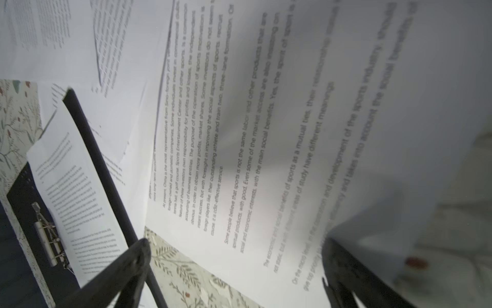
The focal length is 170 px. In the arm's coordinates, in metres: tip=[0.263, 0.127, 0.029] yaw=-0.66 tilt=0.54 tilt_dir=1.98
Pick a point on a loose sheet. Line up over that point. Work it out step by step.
Loose sheet: pixel (266, 133)
Spot straight below the gripper: (251, 224)
Gap right in the picture ≈ 0.009 m
Gap up in the picture ≈ 0.057 m
Picture right, in the arm's axes = (cos(yaw), sin(yaw)) = (cos(-0.66), sin(-0.66)) = (0.790, -0.613)
Picture up, in the arm's axes = (-sin(yaw), cos(yaw)) = (0.613, 0.790)
Move = gap right · picture right + gap up · picture up = 0.009 · (0.790, -0.613) + 0.057 · (0.613, 0.790) = (0.042, 0.040) m
New position = tip + move = (0.263, 0.127) + (0.042, 0.040) = (0.305, 0.167) m
Length of the move = √(0.042² + 0.040²) = 0.058 m
Lined up already (within 0.02 m)? 0.058 ≥ 0.02, so no
